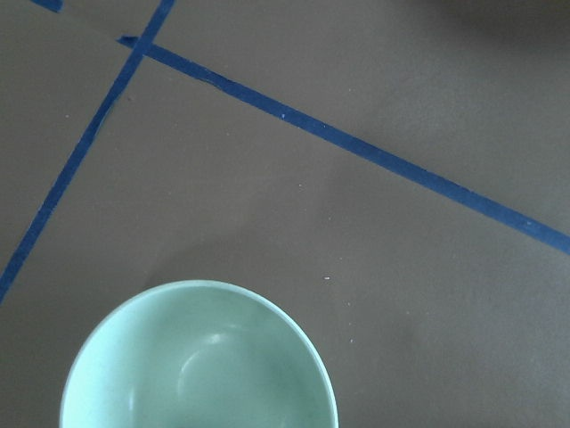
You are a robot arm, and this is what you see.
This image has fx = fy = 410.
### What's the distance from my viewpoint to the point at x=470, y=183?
approx. 9.8 in

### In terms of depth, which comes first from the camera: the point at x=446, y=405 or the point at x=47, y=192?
the point at x=446, y=405

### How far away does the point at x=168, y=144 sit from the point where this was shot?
approx. 10.7 in

